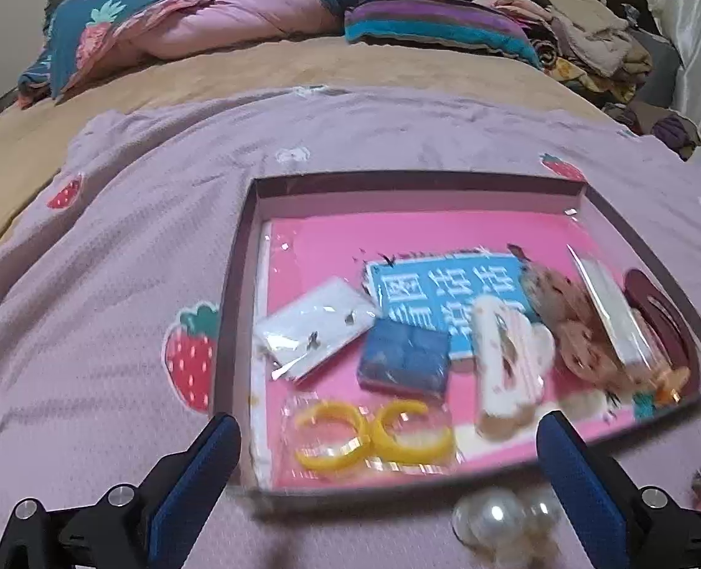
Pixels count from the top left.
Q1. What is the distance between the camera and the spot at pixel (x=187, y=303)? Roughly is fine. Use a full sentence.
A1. The distance from the camera to the spot at pixel (x=187, y=303) comes out to 228 millimetres.

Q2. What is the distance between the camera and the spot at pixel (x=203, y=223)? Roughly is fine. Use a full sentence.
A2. The distance from the camera to the spot at pixel (x=203, y=223) comes out to 285 millimetres.

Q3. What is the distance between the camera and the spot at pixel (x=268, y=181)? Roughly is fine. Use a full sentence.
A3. The distance from the camera to the spot at pixel (x=268, y=181) comes out to 281 millimetres.

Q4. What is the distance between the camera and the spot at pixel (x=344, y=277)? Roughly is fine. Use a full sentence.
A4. The distance from the camera to the spot at pixel (x=344, y=277) comes out to 254 millimetres.

